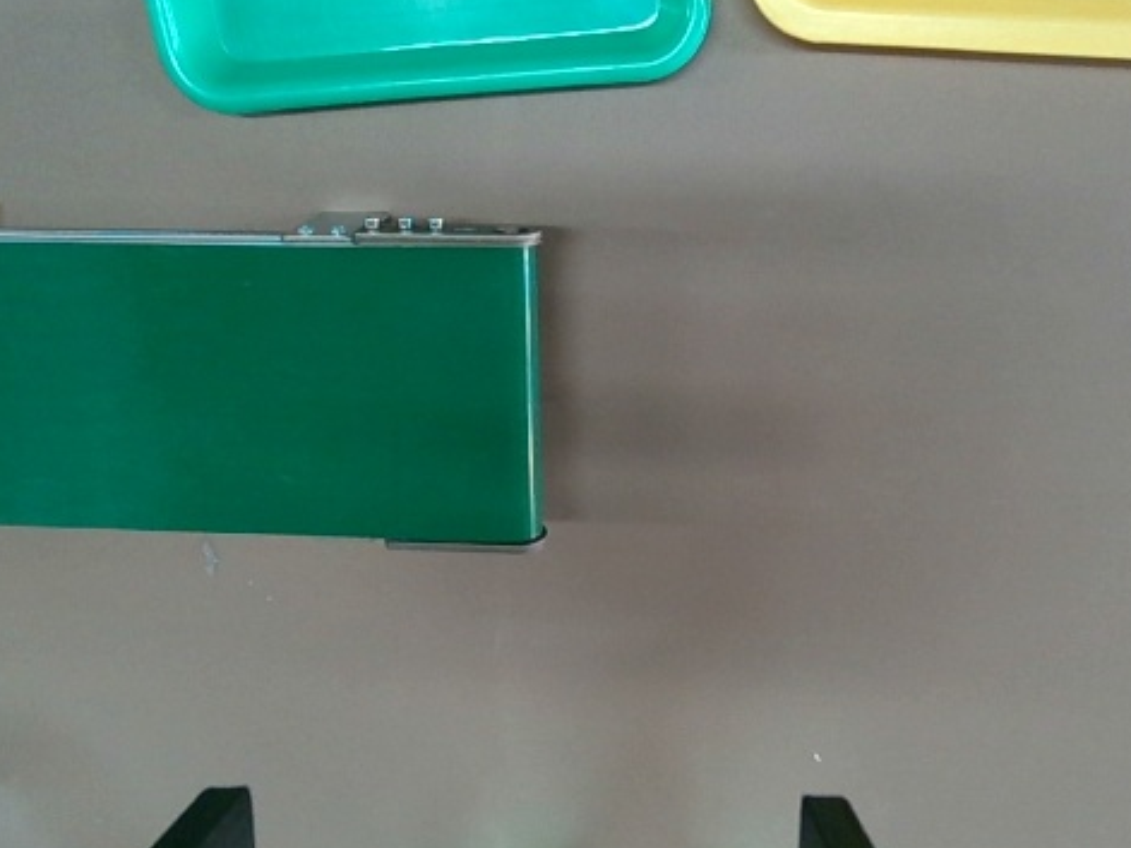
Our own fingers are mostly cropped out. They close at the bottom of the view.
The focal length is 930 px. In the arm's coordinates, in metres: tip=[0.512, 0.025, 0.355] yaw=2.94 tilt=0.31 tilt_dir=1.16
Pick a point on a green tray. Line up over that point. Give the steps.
Green tray: pixel (294, 1)
Going straight down, the gripper lands at: (611, 315)
Offset right in the picture ~ -0.148 m
Offset up in the picture ~ 0.151 m
Picture right, in the arm's axes = (cos(yaw), sin(yaw)) = (cos(2.94), sin(2.94)) = (-0.980, 0.200)
Picture up, in the arm's axes = (-sin(yaw), cos(yaw)) = (-0.200, -0.980)
Move = offset right * picture right + offset up * picture up = -0.148 * (-0.980, 0.200) + 0.151 * (-0.200, -0.980) = (0.115, -0.178) m
Goal = tip + move = (0.512, 0.025) + (0.115, -0.178) = (0.627, -0.153) m
Length of the move = sqrt(0.115**2 + (-0.178)**2) = 0.212 m
Lined up before moving (within 0.02 m)? 0.212 >= 0.02, so no
